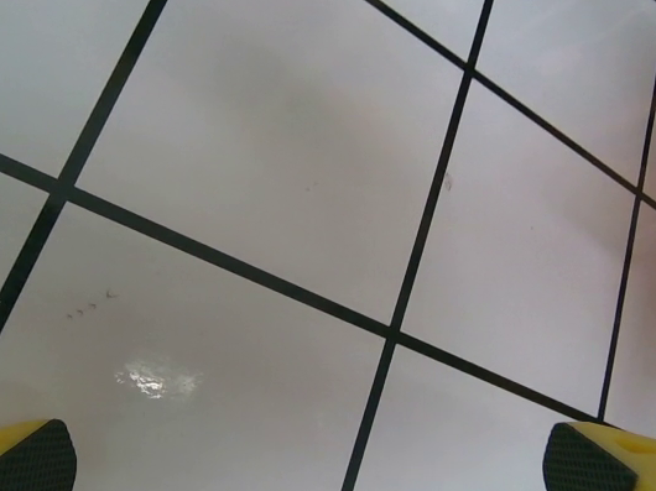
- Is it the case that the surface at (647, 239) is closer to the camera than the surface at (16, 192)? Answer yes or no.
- No.
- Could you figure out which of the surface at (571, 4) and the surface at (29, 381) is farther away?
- The surface at (571, 4).
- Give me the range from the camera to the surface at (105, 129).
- 0.120 metres.
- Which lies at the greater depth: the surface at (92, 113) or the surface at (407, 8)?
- The surface at (407, 8).
